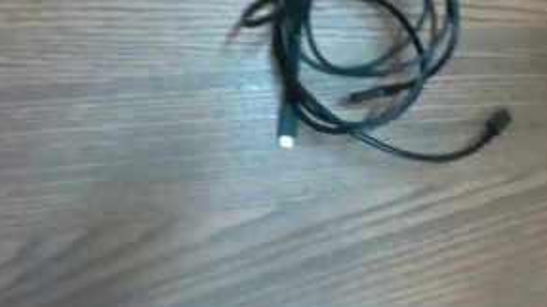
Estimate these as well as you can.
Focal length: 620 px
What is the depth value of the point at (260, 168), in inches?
Roughly 16.7 in
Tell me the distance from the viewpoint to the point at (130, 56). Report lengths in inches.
Roughly 16.4 in
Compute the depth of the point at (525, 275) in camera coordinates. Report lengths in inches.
Roughly 17.6 in
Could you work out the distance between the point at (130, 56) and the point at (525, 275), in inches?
Roughly 12.6 in
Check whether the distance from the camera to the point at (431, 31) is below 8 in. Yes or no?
No
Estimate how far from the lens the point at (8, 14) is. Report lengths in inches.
Roughly 16.1 in
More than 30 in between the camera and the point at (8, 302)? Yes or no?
No
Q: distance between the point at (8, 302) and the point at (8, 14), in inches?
Roughly 6.8 in
